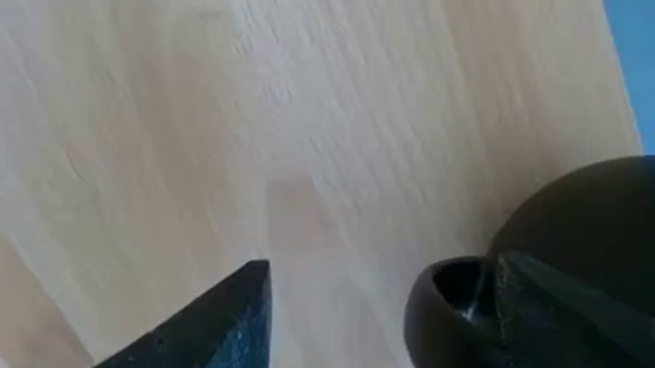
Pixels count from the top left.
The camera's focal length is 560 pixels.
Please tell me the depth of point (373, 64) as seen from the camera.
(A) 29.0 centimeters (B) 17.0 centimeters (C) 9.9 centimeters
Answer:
(B)
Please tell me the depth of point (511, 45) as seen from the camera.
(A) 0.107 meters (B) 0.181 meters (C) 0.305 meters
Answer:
(B)
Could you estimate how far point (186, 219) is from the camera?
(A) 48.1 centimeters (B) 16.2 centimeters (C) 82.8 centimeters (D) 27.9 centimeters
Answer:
(B)
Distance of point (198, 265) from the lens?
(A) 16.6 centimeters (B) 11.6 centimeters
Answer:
(A)
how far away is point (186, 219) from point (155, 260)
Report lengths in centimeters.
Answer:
1.5 centimeters.
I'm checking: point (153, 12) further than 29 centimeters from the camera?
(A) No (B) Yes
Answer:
(A)
